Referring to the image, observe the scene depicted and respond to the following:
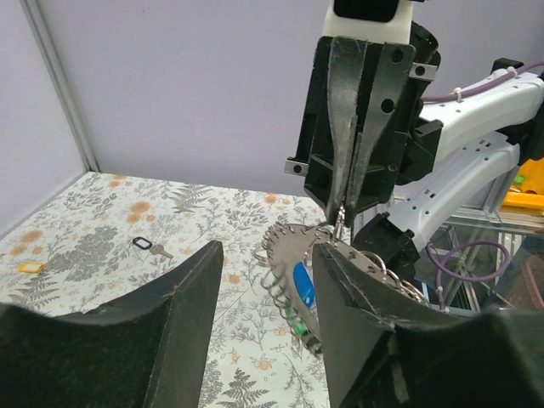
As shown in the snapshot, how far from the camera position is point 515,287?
0.648 meters

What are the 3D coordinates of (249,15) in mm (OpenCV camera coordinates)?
(-48, -378, 642)

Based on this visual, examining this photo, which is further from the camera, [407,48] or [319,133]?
[319,133]

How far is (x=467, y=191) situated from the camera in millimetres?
457

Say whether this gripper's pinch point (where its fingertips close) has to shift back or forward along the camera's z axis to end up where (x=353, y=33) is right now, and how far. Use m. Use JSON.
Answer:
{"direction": "forward", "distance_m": 0.069}

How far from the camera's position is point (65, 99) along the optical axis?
0.813 meters

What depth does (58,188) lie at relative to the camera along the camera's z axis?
0.833 meters

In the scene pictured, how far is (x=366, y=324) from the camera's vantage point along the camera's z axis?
0.068 metres

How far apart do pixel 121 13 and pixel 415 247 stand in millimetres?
733

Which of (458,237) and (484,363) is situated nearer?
(484,363)

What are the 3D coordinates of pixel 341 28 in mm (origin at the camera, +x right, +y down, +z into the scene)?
(45, -120, 218)

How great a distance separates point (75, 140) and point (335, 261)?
96.4 cm

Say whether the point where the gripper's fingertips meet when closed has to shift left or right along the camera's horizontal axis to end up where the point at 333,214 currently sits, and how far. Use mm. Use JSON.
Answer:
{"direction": "right", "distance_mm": 33}

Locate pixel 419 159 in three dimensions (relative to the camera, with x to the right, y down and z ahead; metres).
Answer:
(0.145, -0.049, 0.327)

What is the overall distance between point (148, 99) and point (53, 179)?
0.320 meters

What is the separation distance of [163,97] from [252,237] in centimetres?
40.1

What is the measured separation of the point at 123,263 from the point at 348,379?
2.031 feet

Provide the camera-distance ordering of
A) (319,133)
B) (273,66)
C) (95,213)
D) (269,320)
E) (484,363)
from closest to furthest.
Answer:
(484,363) < (319,133) < (269,320) < (273,66) < (95,213)

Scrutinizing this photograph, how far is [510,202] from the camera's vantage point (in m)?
0.738

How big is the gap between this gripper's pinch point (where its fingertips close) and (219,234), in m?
0.550

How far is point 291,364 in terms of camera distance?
0.464m

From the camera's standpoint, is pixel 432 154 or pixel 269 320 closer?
pixel 432 154

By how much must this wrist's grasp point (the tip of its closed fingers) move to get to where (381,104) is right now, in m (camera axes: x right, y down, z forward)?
(0.067, -0.080, 0.045)

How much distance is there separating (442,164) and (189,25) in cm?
55.9

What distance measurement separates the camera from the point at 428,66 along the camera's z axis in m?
0.212

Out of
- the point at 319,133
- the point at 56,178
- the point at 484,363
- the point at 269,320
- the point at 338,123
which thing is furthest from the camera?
the point at 56,178

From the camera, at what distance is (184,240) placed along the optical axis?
67.3 cm
